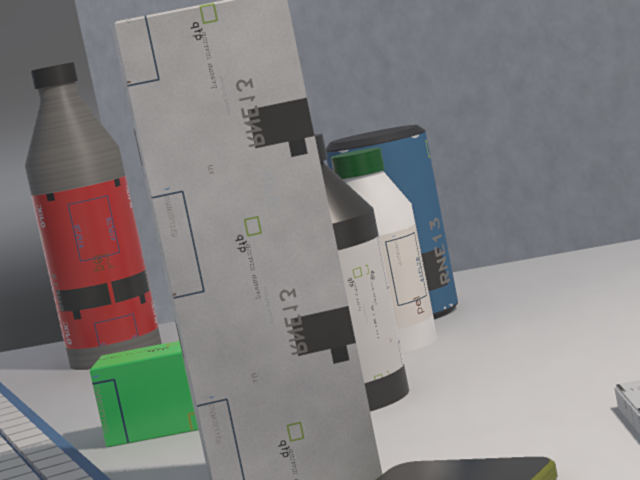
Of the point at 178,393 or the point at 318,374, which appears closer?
the point at 318,374

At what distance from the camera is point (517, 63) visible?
15.312 feet

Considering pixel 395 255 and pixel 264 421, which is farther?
pixel 395 255

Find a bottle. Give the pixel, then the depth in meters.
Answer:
(87, 226), 1.013 meters

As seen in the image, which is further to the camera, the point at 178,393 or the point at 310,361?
the point at 178,393

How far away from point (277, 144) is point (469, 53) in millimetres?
4254

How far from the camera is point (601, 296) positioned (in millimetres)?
926

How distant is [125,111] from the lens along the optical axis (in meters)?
6.061

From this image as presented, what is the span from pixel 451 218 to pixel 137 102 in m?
4.437

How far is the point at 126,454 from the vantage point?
769 mm

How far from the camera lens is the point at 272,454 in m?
0.610

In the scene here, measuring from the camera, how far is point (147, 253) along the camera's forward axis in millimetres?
6173

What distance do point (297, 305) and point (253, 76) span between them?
0.306 feet

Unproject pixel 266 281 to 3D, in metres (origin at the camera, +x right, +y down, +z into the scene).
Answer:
(-0.021, 0.017, 0.603)

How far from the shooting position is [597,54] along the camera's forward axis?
14.627 ft

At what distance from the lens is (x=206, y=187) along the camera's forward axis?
0.596 meters

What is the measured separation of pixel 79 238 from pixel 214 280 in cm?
43.1

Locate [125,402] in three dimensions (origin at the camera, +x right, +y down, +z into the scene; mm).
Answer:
(-102, 85, 788)
